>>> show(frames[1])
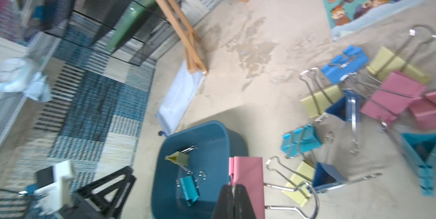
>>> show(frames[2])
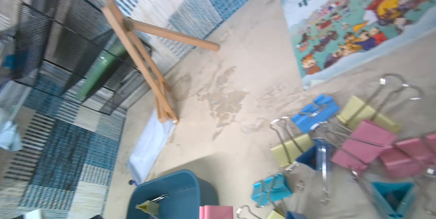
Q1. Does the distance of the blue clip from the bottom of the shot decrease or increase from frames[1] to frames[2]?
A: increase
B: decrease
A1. B: decrease

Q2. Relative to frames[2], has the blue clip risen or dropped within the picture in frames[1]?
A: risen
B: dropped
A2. A: risen

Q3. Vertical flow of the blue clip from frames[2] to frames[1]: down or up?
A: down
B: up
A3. B: up

